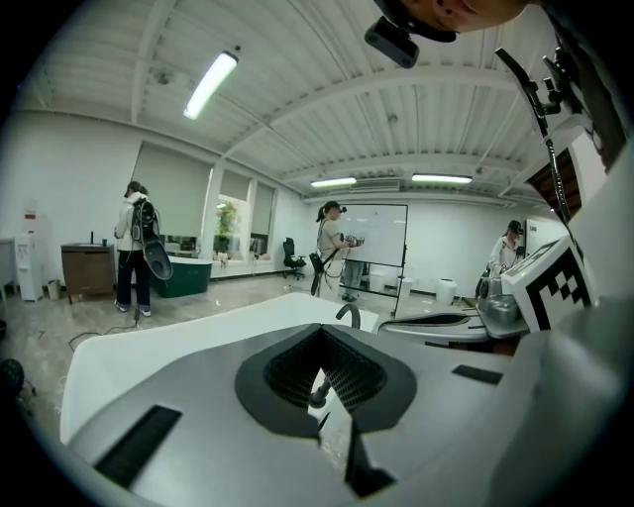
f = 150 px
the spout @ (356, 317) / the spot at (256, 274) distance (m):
3.80
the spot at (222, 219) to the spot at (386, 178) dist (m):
3.86
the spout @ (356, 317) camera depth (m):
0.37
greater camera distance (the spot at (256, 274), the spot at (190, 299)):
spot at (256, 274)
